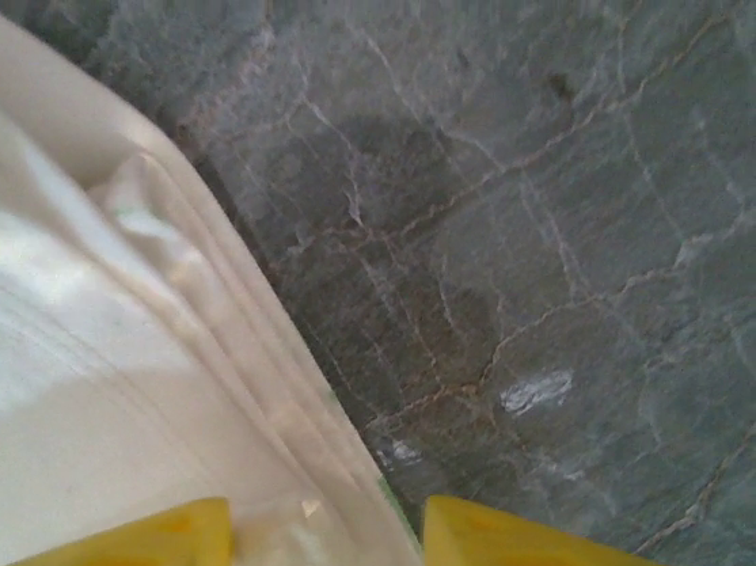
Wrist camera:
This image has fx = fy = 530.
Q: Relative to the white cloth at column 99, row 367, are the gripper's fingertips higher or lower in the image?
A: lower
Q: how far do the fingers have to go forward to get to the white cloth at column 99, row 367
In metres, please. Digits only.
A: 0.02
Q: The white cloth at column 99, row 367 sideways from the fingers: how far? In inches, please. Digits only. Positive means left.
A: 2
